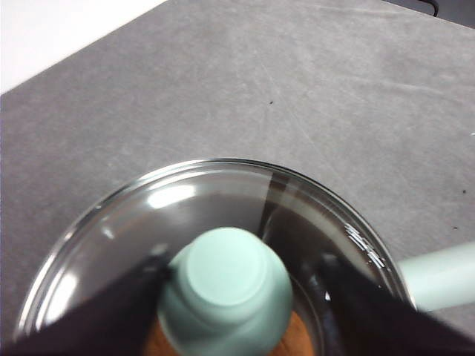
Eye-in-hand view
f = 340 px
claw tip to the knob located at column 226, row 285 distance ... 0.023 meters
